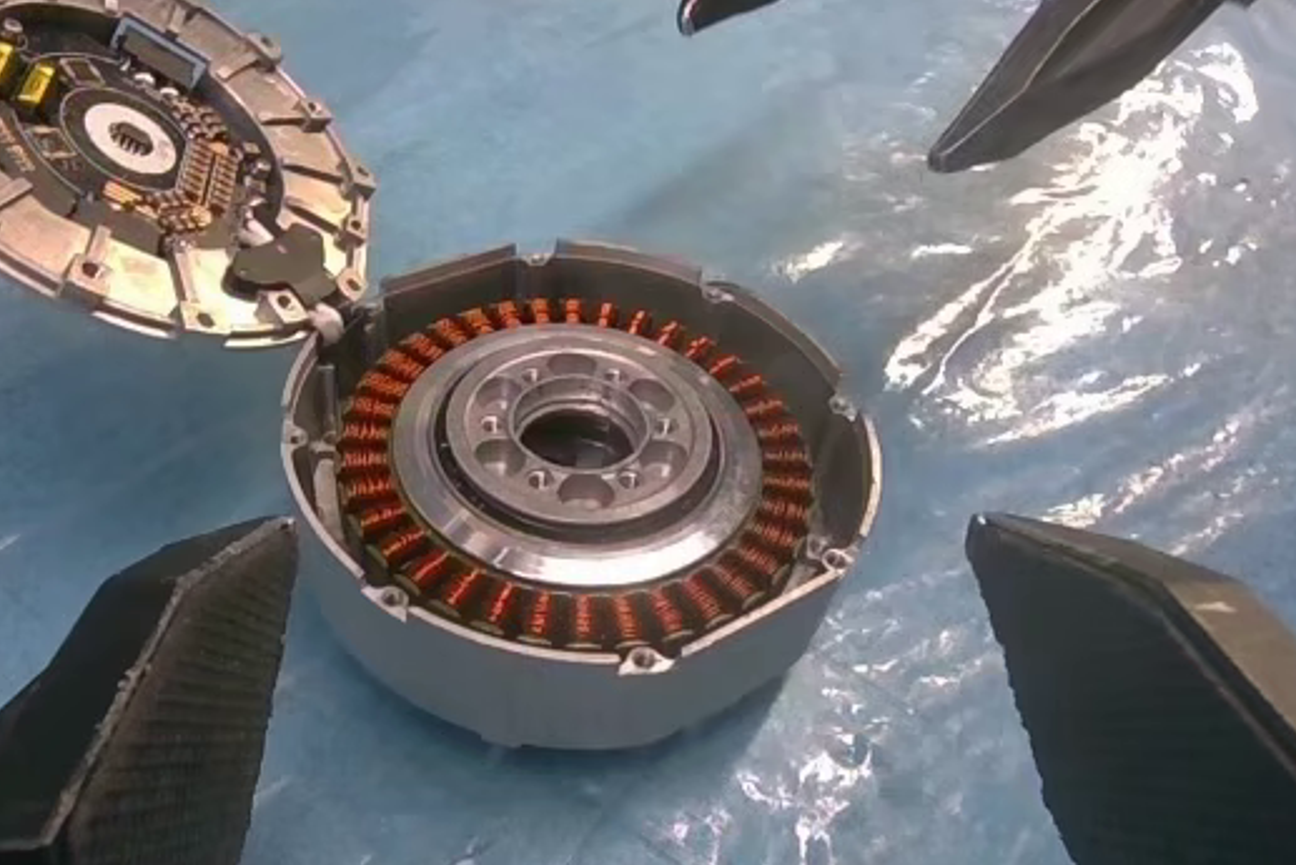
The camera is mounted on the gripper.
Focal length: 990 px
Measured side to side, is the round silver-rimmed copper-wound motor housing near (x=585, y=477) larger than 20 cm? Yes or no? Answer: no
